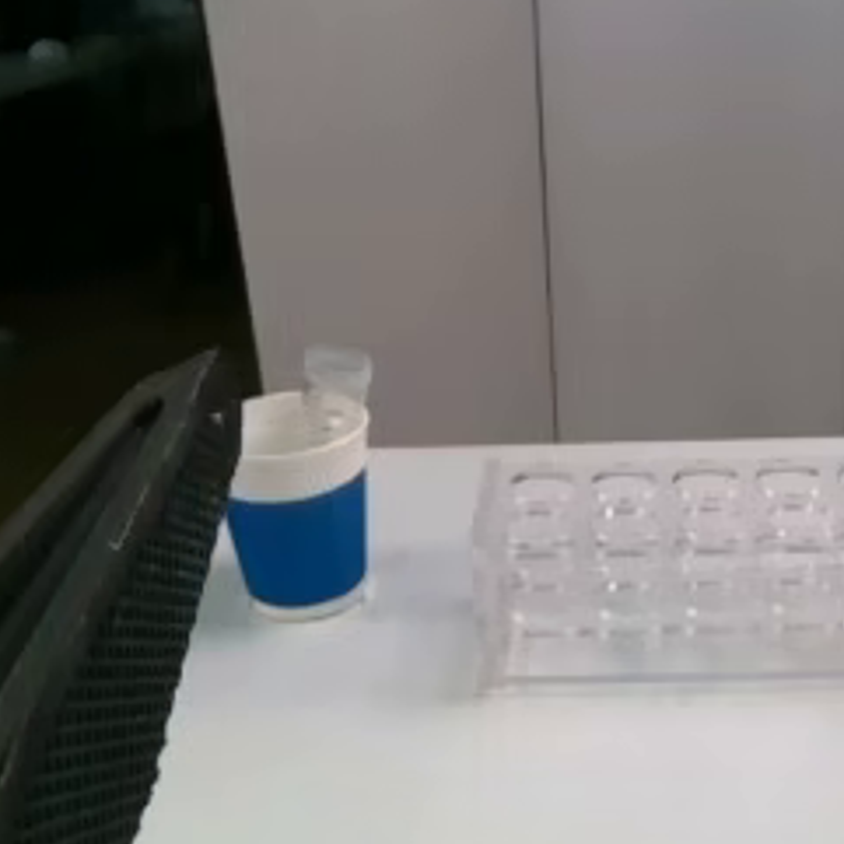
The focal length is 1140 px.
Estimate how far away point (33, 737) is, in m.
0.075
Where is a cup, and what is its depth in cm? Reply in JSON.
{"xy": [299, 471], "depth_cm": 50.1}
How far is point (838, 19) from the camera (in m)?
1.320
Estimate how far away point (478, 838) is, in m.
0.409
